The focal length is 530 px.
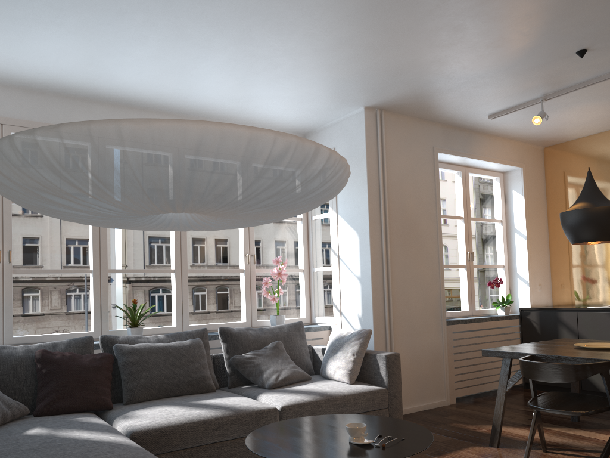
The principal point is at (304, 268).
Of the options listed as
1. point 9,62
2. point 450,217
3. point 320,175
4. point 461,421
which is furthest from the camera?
point 450,217

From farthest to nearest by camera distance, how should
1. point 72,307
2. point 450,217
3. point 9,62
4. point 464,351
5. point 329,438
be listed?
point 72,307 → point 450,217 → point 464,351 → point 9,62 → point 329,438

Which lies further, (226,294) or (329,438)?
(226,294)

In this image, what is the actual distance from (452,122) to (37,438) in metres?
4.50

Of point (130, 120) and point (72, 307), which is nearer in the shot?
point (130, 120)

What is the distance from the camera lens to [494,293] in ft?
164

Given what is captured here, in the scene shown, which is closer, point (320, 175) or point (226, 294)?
point (320, 175)

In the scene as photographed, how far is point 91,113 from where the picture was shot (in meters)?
4.32

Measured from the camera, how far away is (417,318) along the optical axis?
4969mm

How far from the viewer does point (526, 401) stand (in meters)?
5.18

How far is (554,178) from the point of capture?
6.25 metres

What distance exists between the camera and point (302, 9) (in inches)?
122

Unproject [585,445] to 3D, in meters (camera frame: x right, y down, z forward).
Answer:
(1.96, 1.23, 3.67)

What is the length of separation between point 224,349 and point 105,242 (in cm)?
132

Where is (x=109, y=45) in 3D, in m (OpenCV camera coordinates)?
(-1.28, -1.46, 3.44)

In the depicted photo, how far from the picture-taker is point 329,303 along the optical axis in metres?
51.6

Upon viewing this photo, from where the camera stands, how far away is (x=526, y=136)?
5850 mm

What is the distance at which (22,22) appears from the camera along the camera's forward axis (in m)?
3.13

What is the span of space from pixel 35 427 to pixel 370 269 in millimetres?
2867

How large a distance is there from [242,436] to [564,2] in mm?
3240

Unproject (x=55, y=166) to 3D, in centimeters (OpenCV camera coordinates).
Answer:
(-77, -32, 162)

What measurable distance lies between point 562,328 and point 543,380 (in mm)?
2635

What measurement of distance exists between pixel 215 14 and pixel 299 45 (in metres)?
0.65
